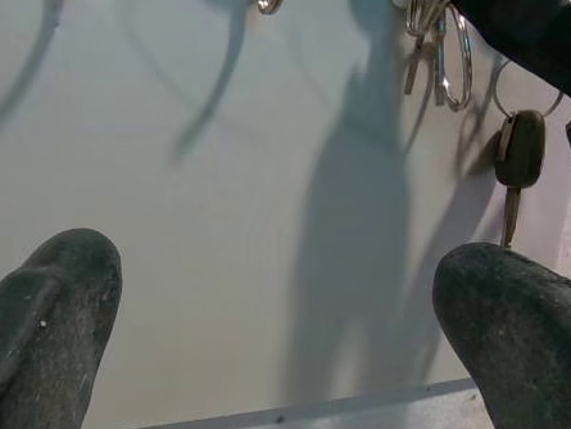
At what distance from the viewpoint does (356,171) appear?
225mm

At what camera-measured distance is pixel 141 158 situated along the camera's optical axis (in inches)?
7.15

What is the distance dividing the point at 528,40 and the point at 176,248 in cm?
14.7

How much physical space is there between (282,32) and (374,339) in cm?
14.7

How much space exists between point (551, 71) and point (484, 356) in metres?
0.142

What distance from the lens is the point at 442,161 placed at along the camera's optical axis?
0.805 feet

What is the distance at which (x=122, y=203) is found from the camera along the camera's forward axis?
0.182 m

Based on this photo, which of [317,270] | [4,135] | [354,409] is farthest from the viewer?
[354,409]

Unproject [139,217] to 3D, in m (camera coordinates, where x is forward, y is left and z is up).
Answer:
(0.186, 0.053, -0.001)

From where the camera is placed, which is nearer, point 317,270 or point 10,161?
point 10,161

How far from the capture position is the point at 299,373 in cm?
23.8

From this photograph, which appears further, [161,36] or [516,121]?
[516,121]

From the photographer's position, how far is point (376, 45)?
21.6 centimetres

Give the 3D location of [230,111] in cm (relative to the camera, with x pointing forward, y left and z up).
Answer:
(19.3, 2.1, 3.8)

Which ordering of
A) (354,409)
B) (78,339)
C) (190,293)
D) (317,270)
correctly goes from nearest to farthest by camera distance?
(78,339), (190,293), (317,270), (354,409)

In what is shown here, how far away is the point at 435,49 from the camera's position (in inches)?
9.02

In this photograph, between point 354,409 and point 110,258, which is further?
point 354,409

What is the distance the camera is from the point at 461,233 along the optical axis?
0.262 meters

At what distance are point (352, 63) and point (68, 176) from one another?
0.118 meters

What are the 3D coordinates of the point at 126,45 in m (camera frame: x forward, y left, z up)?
(0.171, 0.053, 0.056)

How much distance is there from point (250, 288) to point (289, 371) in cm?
4.8

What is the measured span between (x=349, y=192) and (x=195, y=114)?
2.98 inches

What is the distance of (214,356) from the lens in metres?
0.215
